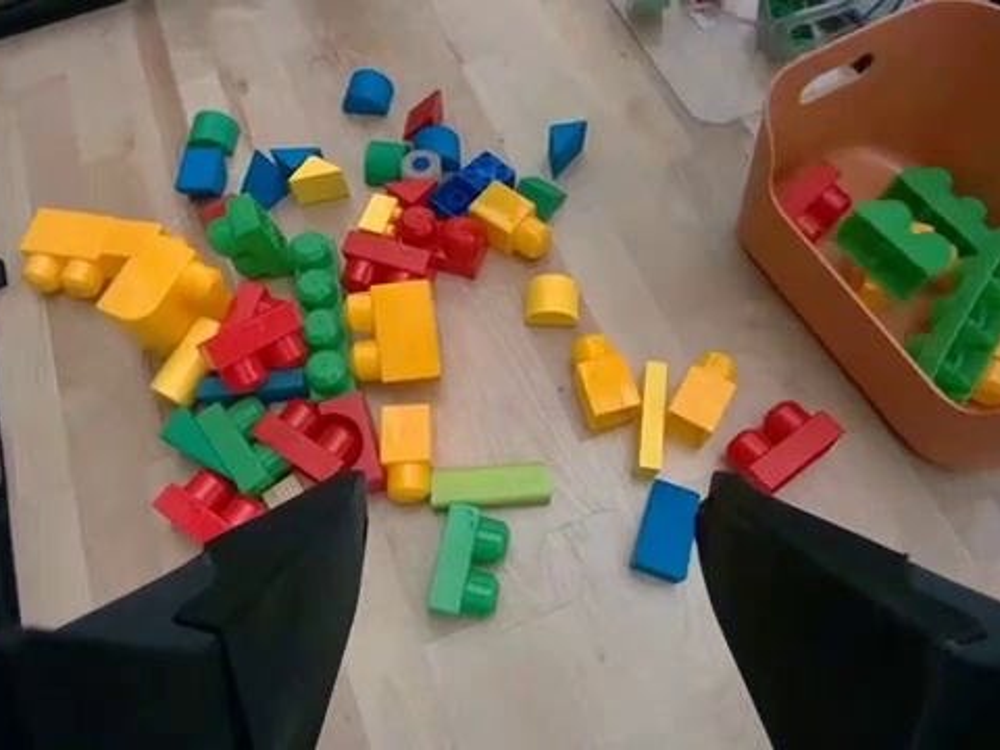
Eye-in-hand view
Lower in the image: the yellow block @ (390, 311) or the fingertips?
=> The fingertips.
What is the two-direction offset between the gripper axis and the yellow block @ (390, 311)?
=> Left 6.7 centimetres, down 6.0 centimetres.
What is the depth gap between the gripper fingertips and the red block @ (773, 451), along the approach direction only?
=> 27.1 centimetres.
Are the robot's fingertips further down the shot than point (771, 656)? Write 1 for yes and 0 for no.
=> 0.
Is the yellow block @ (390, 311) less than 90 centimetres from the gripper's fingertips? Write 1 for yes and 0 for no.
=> 1
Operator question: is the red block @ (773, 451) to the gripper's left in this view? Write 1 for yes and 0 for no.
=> 0
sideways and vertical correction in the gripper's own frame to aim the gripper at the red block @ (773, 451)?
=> Right 17.0 centimetres, down 12.9 centimetres.
